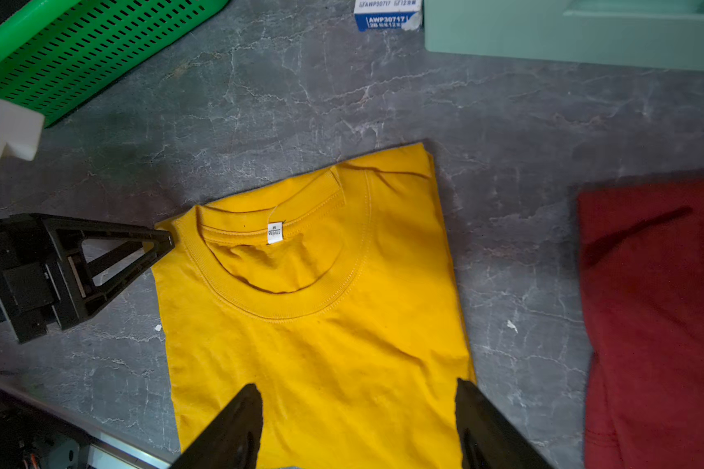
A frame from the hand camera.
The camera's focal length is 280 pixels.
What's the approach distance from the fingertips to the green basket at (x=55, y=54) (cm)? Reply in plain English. Projected onto the approach axis, the distance from the fingertips to the green basket at (x=55, y=54) comes to 21.8 centimetres.
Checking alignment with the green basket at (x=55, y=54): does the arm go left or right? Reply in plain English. Relative to the gripper, the green basket at (x=55, y=54) is on the left.
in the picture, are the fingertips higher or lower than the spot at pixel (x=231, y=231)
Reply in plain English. In the picture, the fingertips appear lower than the spot at pixel (x=231, y=231).
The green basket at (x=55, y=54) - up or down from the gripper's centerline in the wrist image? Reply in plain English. Pointing the TCP at the green basket at (x=55, y=54) means moving it in the image up.
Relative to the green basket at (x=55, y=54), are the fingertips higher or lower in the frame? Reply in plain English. In the frame, the fingertips appear lower than the green basket at (x=55, y=54).
